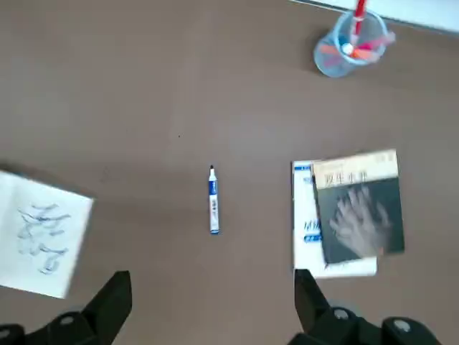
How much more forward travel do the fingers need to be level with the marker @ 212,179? Estimated 0.391 metres.
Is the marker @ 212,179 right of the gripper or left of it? Going by the photo, left.
